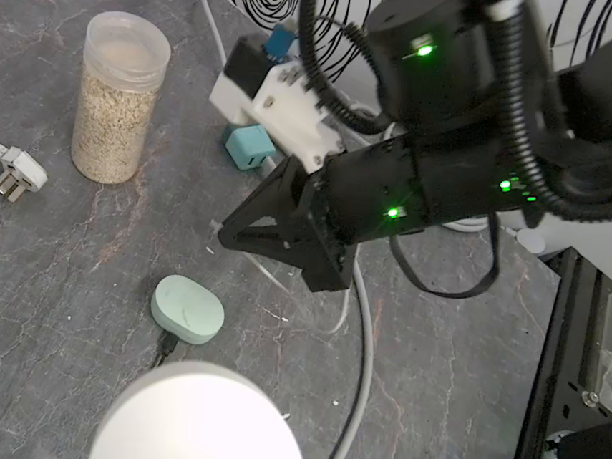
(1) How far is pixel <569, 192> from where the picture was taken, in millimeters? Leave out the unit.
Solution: 268
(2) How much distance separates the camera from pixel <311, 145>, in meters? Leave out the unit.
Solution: 0.323
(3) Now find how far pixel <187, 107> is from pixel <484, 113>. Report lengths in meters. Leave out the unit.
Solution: 0.346
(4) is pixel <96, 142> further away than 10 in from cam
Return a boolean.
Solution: True
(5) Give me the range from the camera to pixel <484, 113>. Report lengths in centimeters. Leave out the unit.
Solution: 26.6
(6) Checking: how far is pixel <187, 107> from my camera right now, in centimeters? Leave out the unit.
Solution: 52.7
